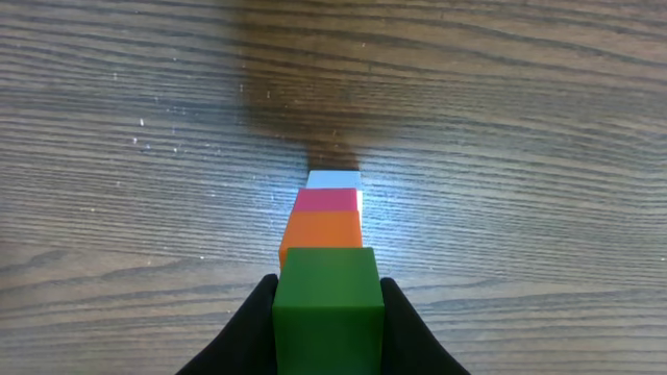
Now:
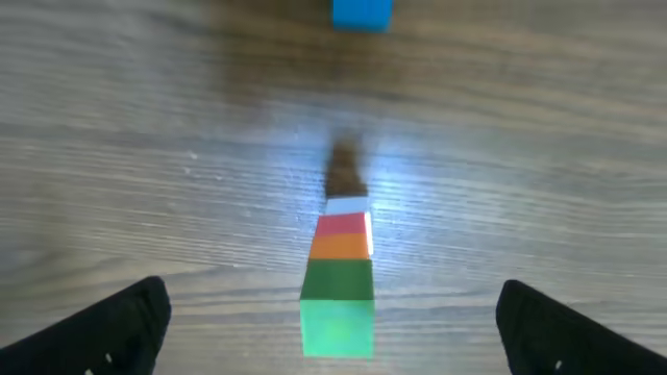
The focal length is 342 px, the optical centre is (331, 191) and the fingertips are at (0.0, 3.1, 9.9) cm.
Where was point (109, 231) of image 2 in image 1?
[43, 219]
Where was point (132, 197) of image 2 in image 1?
[67, 175]
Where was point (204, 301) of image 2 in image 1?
[165, 300]
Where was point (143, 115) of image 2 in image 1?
[71, 66]
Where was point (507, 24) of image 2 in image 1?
out of view
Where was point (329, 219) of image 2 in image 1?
[311, 194]
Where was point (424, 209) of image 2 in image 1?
[426, 184]
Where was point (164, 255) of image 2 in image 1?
[114, 247]
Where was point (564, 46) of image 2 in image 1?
out of view
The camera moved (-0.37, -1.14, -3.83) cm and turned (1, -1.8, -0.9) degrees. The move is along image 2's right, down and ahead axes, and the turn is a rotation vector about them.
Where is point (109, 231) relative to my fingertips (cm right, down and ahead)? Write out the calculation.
Match in image 1: (43, 219)
Lens distortion: small
With the camera's turn undone = (43, 219) rotated by (-1, 1.8, 0.9) degrees = (60, 220)
Disparity in x = 60 - 109 = -49 px
Pixels from centre = 60 - 331 = -271 px
Depth = (focal length · move right - pixels from centre · move ahead) / disparity = (342 · (-0.37) - (-271) · (-3.83)) / (-49) = (-126.54 - 1037.93) / (-49) = -1164.47 / (-49) = 23.8 cm
Right of the camera ≈ -15.6 cm
Down from the camera ≈ 2.9 cm
From the fingertips = (right, down, depth) - fingertips = (-15.6, 2.9, 23.8) - (0.0, 3.1, 9.9) = (-15.6, -0.2, 13.9) cm
Is that point where the fingertips would close? no
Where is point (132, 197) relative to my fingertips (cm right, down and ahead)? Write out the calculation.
Match in image 1: (67, 175)
Lens distortion: small
With the camera's turn undone = (67, 175) rotated by (-1, 1.8, 0.9) degrees = (84, 177)
Disparity in x = 84 - 132 = -48 px
Pixels from centre = 84 - 331 = -247 px
Depth = (focal length · move right - pixels from centre · move ahead) / disparity = (342 · (-0.37) - (-247) · (-3.83)) / (-48) = (-126.54 - 946.01) / (-48) = -1072.55 / (-48) = 22.3 cm
Right of the camera = (x - centre x) · depth / focal length = (132 - 331) · 22.3 / 342 = -13.0 cm
Down from the camera = (y - centre y) · depth / focal length = (197 - 191) · 22.3 / 342 = 0.4 cm
From the fingertips = (right, down, depth) - fingertips = (-13.0, 0.4, 22.3) - (0.0, 3.1, 9.9) = (-13.0, -2.7, 12.4) cm
Is that point where the fingertips would close? no
